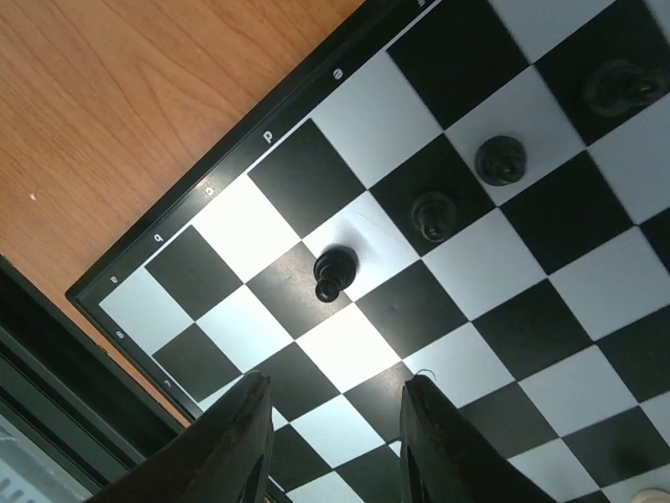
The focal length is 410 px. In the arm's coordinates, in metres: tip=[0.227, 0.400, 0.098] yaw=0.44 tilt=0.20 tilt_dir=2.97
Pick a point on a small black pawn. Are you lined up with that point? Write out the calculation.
Small black pawn: at (336, 266)
Where the gripper would land: (370, 285)
Gap right in the image ≈ -0.011 m
Gap up in the image ≈ 0.011 m
Image right, in the arm's axes = (cos(yaw), sin(yaw)) = (cos(0.44), sin(0.44)) = (0.905, 0.426)
Image up, in the arm's axes = (-sin(yaw), cos(yaw)) = (-0.426, 0.905)
Move = gap right * image right + gap up * image up = -0.011 * (0.905, 0.426) + 0.011 * (-0.426, 0.905) = (-0.015, 0.005) m
Target = tip + move = (0.227, 0.400) + (-0.015, 0.005) = (0.212, 0.405) m
Distance to move = sqrt((-0.015)^2 + 0.005^2) = 0.016 m
Lined up (within 0.02 m)? 0.016 < 0.02, so yes
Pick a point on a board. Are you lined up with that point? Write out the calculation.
Board: at (534, 314)
Where the gripper would land: (370, 285)
Gap right in the image ≈ 0.060 m
Gap up in the image ≈ -0.007 m
Image right, in the arm's axes = (cos(yaw), sin(yaw)) = (cos(0.44), sin(0.44)) = (0.905, 0.426)
Image up, in the arm's axes = (-sin(yaw), cos(yaw)) = (-0.426, 0.905)
Move = gap right * image right + gap up * image up = 0.060 * (0.905, 0.426) + (-0.007) * (-0.426, 0.905) = (0.057, 0.019) m
Target = tip + move = (0.227, 0.400) + (0.057, 0.019) = (0.284, 0.419) m
Distance to move = sqrt(0.057^2 + 0.019^2) = 0.060 m
Lined up (within 0.02 m)? 0.060 >= 0.02, so no
